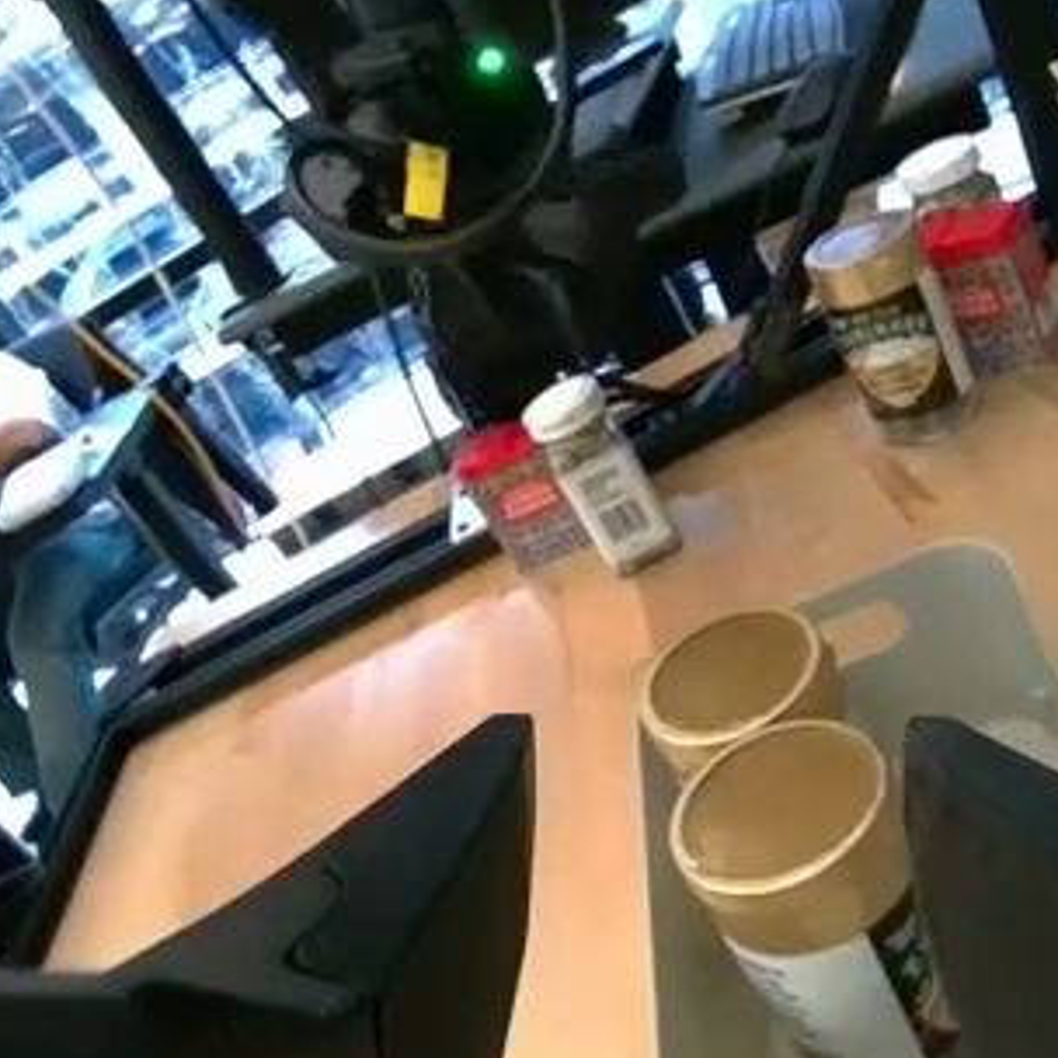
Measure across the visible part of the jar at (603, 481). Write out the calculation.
True span ≈ 11.0 cm
Edges: (553, 389), (648, 563)
Span in pixels = √((648 − 553)² + (563 − 389)²) = 198 px
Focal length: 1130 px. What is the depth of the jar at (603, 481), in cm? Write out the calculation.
Distance from the camera = focal length × true span ÷ span in pixels = 1130 × 11.0 ÷ 198 = 62.8 cm
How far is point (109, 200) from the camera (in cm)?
302.8
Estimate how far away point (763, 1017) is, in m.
0.355
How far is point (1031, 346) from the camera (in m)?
0.590
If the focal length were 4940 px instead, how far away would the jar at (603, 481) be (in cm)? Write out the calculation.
Distance from the camera = focal length × true span ÷ span in pixels = 4940 × 11.0 ÷ 198 = 274.4 cm
